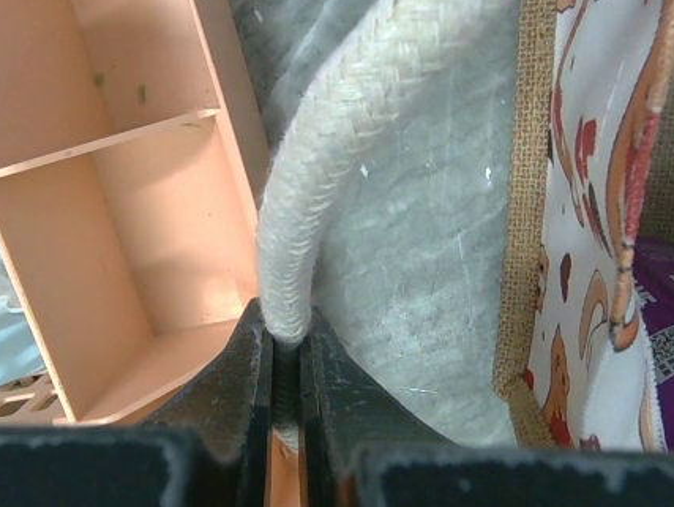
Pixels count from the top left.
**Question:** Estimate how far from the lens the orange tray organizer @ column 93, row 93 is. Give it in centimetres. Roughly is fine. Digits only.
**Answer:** 24

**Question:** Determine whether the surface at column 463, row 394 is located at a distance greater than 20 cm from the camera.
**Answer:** yes

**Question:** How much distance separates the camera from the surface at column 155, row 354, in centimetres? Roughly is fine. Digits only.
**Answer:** 23

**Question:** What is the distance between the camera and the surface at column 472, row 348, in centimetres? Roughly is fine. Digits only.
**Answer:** 26

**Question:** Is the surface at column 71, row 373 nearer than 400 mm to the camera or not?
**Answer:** yes

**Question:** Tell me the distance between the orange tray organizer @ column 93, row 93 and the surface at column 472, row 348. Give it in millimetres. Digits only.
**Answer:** 184

